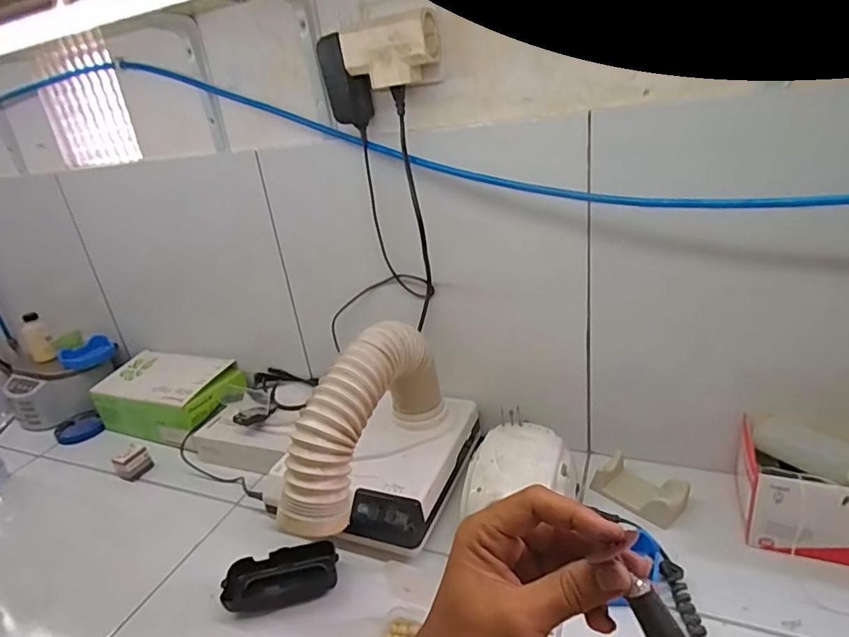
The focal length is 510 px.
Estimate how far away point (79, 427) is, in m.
0.839
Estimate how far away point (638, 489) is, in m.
0.536
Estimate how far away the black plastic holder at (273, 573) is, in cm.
51.5
